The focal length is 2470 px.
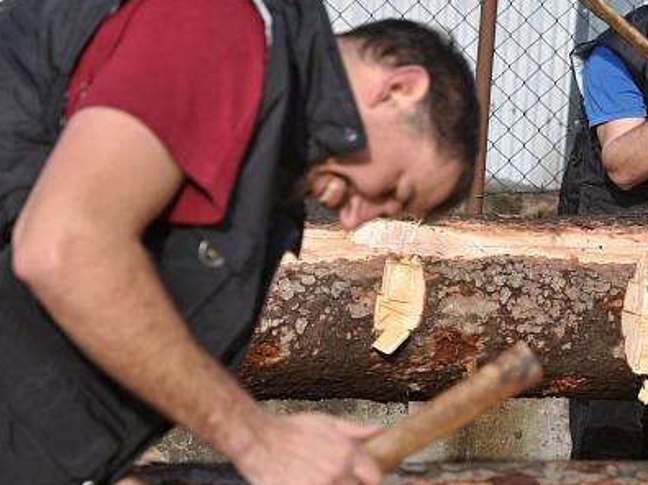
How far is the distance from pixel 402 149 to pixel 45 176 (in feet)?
2.01

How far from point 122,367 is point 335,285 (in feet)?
10.8

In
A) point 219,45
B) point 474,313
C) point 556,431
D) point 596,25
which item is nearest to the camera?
point 219,45

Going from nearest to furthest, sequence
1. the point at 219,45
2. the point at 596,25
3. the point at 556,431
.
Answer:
1. the point at 219,45
2. the point at 556,431
3. the point at 596,25

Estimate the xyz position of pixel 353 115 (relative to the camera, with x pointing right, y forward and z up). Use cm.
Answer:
(4, 349, 18)

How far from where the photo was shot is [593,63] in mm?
7733

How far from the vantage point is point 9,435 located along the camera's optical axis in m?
3.63

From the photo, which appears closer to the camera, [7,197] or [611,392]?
[7,197]

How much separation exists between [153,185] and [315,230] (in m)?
3.48

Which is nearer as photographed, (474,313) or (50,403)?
(50,403)

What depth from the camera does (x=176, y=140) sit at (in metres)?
3.15

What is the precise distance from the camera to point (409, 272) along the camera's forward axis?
6.56m

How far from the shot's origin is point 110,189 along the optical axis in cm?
310

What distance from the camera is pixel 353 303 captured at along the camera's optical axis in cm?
651

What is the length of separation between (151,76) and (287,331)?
3307 millimetres

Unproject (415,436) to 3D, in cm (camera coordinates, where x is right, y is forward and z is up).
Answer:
(14, 366, -29)

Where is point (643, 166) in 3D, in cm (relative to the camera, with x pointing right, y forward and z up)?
(97, 747, 23)

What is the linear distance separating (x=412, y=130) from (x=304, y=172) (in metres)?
0.20

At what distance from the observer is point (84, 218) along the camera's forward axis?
10.1 feet

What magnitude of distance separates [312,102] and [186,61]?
371 millimetres

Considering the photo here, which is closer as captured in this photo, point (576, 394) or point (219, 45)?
point (219, 45)

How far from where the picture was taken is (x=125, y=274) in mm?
3189

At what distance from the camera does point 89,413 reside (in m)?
3.67
